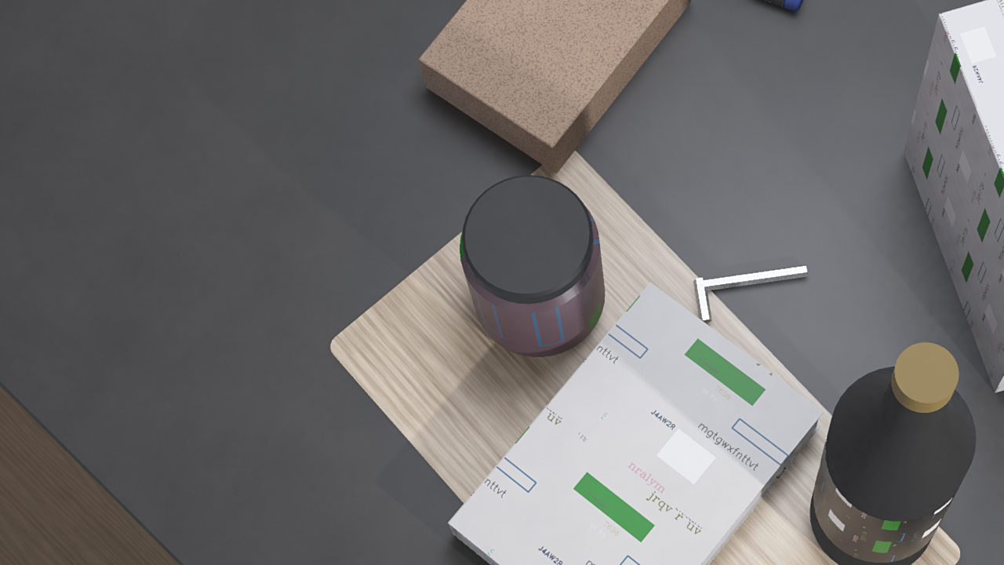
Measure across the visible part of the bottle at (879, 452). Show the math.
Physical size ≈ 7.4 cm
Edges: (826, 439), (966, 474)
Apparent size = √((966 − 826)² + (474 − 439)²) = 144 px
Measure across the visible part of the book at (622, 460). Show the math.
Physical size ≈ 13.6 cm
Edges: (550, 401), (725, 544)
Apparent size = √((725 − 550)² + (544 − 401)²) = 226 px
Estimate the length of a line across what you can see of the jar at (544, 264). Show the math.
Physical size ≈ 8.2 cm
Edges: (464, 273), (600, 258)
Apparent size = √((600 − 464)² + (273 − 258)²) = 137 px
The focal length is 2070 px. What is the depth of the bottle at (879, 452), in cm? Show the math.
Distance = focal length × physical size ÷ apparent size = 2070 × 7.4 ÷ 144 = 106.4 cm
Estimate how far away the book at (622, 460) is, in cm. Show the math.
Distance = focal length × physical size ÷ apparent size = 2070 × 13.6 ÷ 226 = 124.6 cm
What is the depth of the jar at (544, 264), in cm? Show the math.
Distance = focal length × physical size ÷ apparent size = 2070 × 8.2 ÷ 137 = 123.9 cm
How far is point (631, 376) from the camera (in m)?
1.269
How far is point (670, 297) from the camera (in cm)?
128.3
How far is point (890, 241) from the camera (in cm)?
132.0
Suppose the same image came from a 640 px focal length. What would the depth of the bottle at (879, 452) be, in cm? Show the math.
Distance = focal length × physical size ÷ apparent size = 640 × 7.4 ÷ 144 = 32.9 cm
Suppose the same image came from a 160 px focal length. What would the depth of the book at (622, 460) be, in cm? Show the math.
Distance = focal length × physical size ÷ apparent size = 160 × 13.6 ÷ 226 = 9.6 cm
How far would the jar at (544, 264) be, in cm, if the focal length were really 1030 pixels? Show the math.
Distance = focal length × physical size ÷ apparent size = 1030 × 8.2 ÷ 137 = 61.6 cm
